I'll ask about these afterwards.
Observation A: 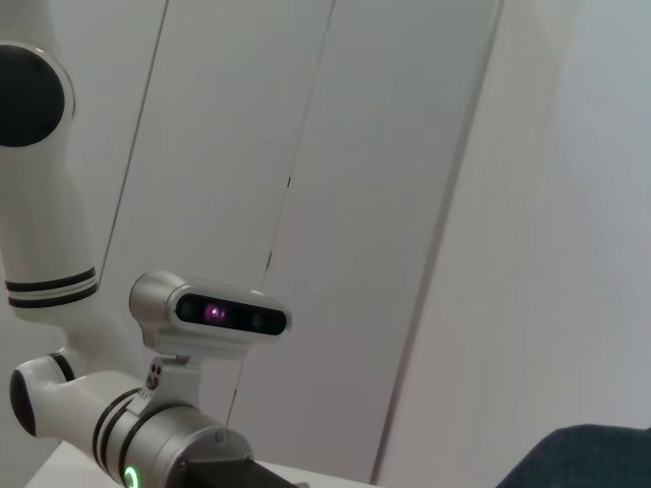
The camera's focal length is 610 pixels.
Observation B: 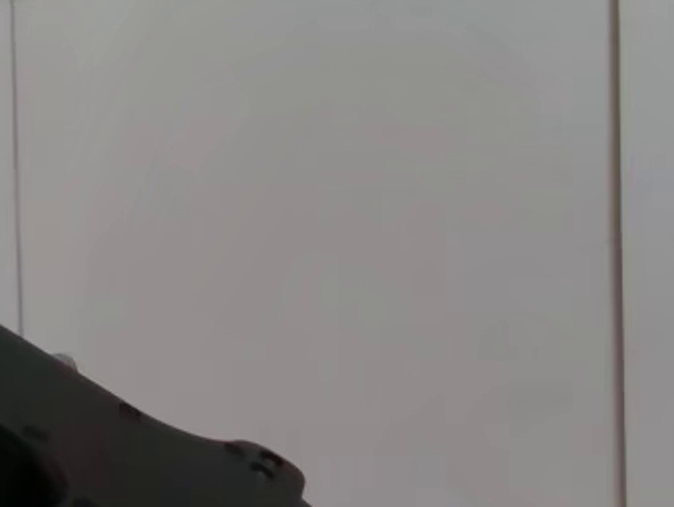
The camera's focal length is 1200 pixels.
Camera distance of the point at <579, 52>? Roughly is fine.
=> 0.5 meters
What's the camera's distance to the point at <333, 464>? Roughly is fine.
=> 0.6 meters
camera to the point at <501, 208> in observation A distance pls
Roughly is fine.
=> 1.1 meters
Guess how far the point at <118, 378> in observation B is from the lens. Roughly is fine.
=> 0.7 meters
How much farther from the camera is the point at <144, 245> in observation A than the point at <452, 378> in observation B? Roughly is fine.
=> 0.9 meters
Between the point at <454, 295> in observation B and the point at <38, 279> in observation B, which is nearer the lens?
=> the point at <454, 295> in observation B
